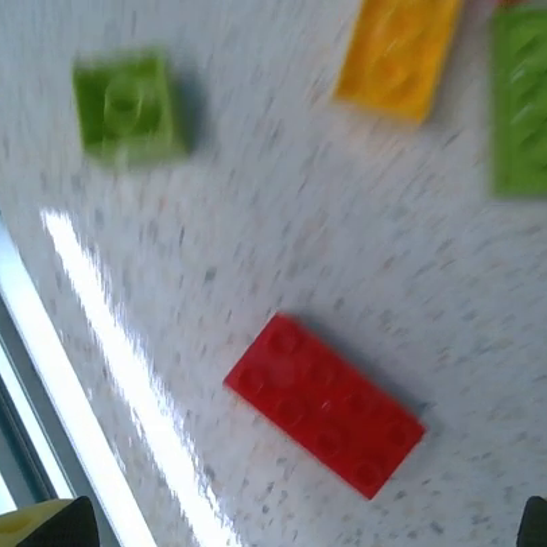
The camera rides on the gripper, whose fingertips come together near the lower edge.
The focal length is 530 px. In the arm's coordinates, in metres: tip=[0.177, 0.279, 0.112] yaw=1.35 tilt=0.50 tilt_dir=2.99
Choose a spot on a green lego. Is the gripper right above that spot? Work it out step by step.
Green lego: at (130, 107)
Spot straight below the gripper: (315, 445)
Offset right in the picture: about -0.063 m
Offset up in the picture: about 0.114 m
Picture right, in the arm's axes = (cos(yaw), sin(yaw)) = (cos(1.35), sin(1.35)) = (0.219, 0.976)
Picture up, in the arm's axes = (-sin(yaw), cos(yaw)) = (-0.976, 0.219)
Move = offset right * picture right + offset up * picture up = -0.063 * (0.219, 0.976) + 0.114 * (-0.976, 0.219) = (-0.125, -0.037) m
New position = tip + move = (0.177, 0.279) + (-0.125, -0.037) = (0.052, 0.242) m
Length of the move = sqrt((-0.125)^2 + (-0.037)^2) = 0.130 m
Lined up (within 0.02 m)? 0.130 >= 0.02, so no
